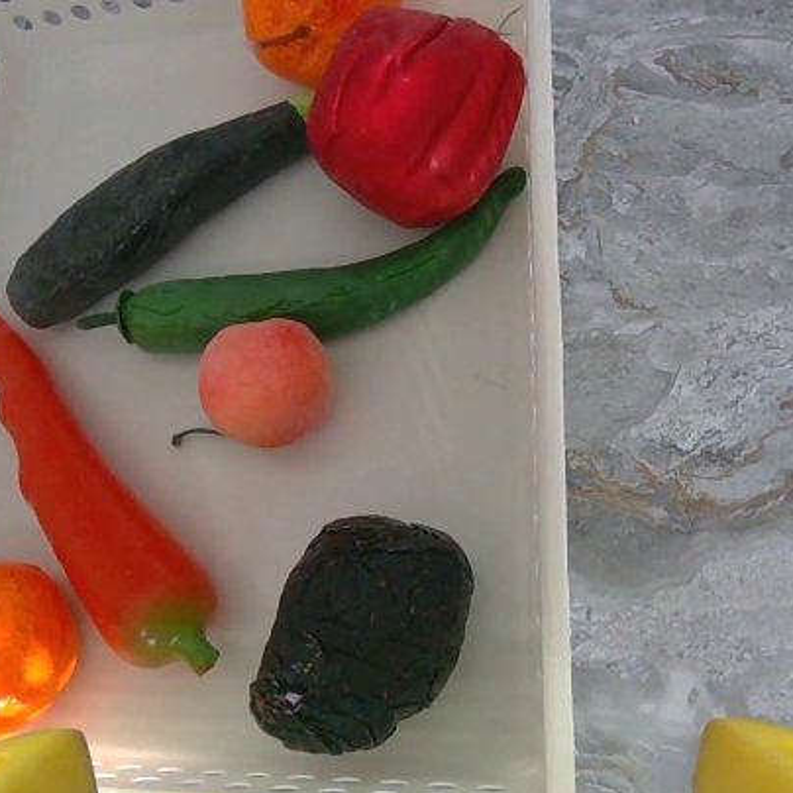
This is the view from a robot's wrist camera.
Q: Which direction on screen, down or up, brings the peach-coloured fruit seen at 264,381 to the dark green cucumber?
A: up
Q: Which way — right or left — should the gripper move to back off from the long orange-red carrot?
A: right
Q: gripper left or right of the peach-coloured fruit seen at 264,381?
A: right
